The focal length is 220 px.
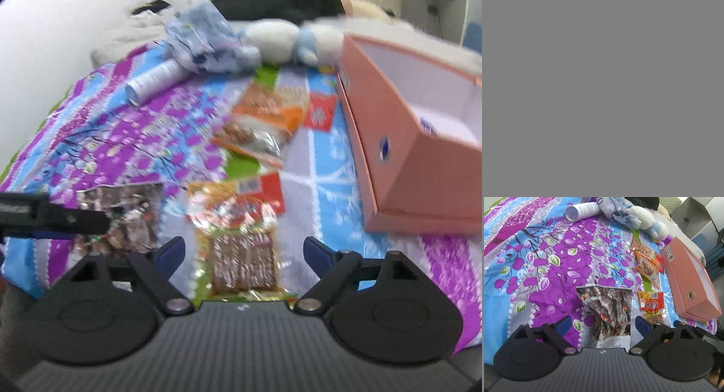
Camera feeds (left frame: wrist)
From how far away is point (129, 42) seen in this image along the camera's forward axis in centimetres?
61.4

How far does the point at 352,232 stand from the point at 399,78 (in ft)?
1.106

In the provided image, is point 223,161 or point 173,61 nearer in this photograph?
point 223,161

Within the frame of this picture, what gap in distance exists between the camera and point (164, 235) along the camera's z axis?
0.663 feet

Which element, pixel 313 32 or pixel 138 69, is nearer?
pixel 313 32

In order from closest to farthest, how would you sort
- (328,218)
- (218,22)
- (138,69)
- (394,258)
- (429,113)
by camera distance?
(394,258), (328,218), (429,113), (218,22), (138,69)

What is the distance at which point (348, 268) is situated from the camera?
0.076 metres

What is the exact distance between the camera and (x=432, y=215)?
0.153 meters

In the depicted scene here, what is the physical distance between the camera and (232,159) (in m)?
0.261

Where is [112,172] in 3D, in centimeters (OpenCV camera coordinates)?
(-17.8, -2.1, 26.5)

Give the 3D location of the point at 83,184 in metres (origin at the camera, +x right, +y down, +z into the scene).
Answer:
(-0.222, -0.004, 0.252)

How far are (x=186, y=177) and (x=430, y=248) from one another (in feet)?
0.920

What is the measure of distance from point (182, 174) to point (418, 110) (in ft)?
1.468

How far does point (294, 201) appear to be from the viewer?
0.225 m

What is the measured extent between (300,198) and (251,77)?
0.967ft

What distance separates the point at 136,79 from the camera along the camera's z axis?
36.5 centimetres

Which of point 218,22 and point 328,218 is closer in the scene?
point 328,218

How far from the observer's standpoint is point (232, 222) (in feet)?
0.679

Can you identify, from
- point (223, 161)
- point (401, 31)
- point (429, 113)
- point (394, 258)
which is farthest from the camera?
point (401, 31)

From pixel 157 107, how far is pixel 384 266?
1.350ft

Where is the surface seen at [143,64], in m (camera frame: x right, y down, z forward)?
(-0.271, -0.330, 0.492)

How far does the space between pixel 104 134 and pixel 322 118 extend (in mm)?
353

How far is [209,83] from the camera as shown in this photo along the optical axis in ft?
1.343
